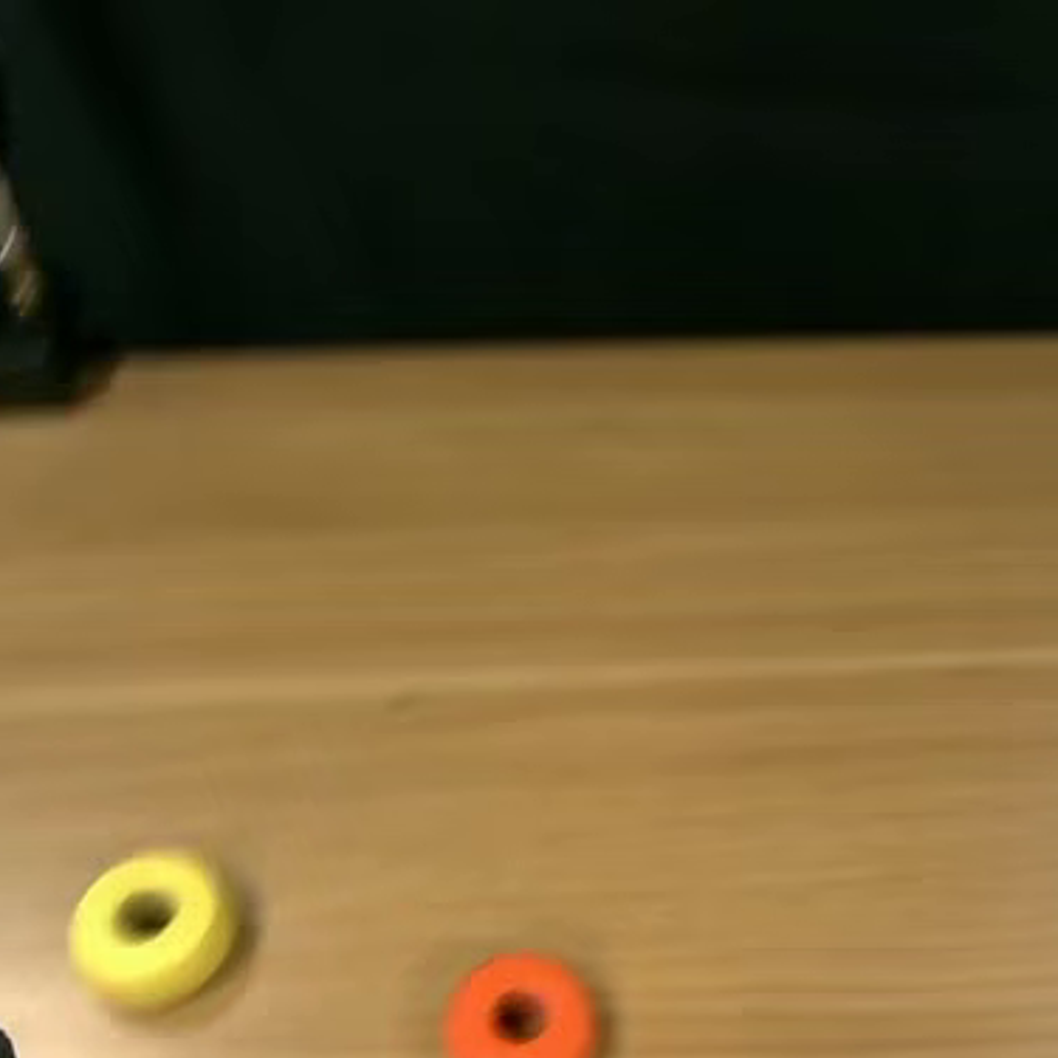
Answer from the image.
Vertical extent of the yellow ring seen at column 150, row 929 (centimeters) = 2.1
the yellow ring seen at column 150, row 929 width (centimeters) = 4.7
